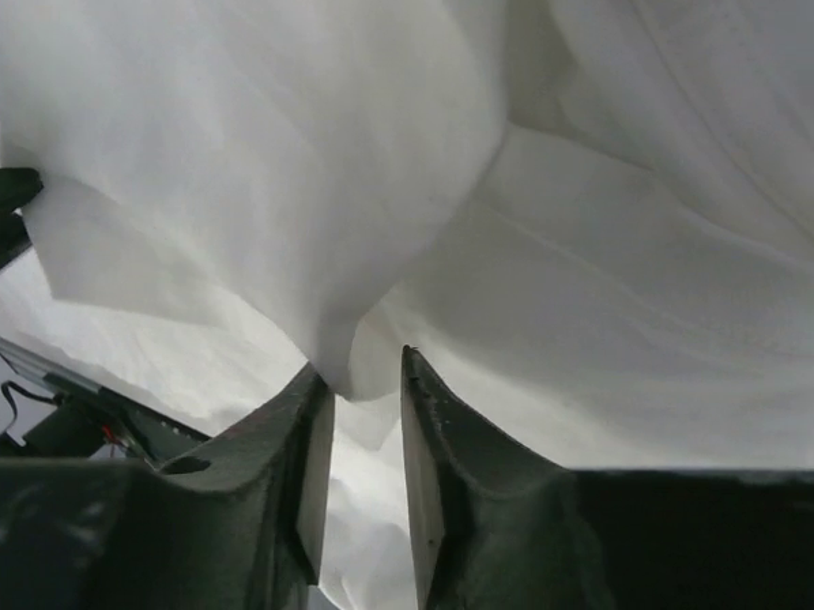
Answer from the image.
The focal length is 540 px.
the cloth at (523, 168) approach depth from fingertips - 0.005m
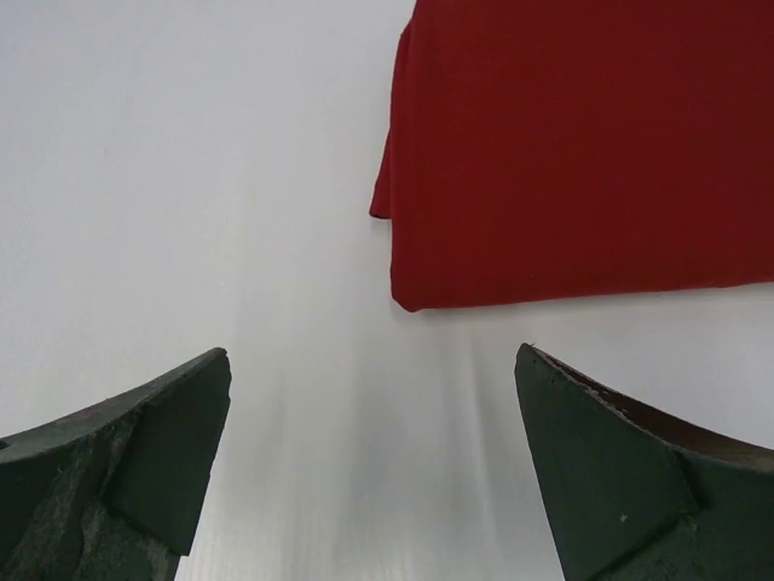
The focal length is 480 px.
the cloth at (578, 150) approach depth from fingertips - 0.128m
